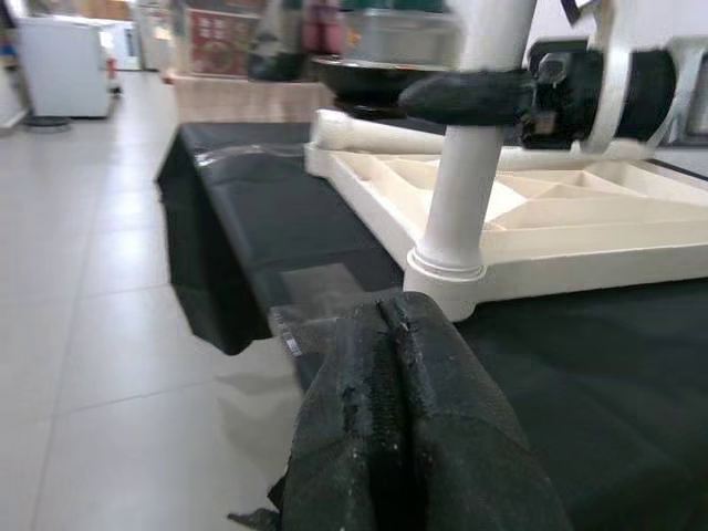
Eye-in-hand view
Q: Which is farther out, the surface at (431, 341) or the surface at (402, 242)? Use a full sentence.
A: Given the surface at (431, 341) and the surface at (402, 242), the farther one from the lens is the surface at (402, 242).
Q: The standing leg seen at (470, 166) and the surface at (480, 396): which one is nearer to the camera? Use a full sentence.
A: Of the standing leg seen at (470, 166) and the surface at (480, 396), the lower depth value goes to the surface at (480, 396).
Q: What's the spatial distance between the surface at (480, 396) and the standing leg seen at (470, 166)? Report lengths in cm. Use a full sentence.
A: The surface at (480, 396) and the standing leg seen at (470, 166) are 23.1 cm apart.
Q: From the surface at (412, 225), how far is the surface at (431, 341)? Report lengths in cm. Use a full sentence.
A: distance from the surface at (412, 225) to the surface at (431, 341) is roughly 31.9 cm
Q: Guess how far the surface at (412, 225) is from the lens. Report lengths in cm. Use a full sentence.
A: From where the picture was taken, the surface at (412, 225) is about 38.7 cm away.
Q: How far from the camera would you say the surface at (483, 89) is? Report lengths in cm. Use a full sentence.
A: The distance from the camera to the surface at (483, 89) is 24.9 cm.
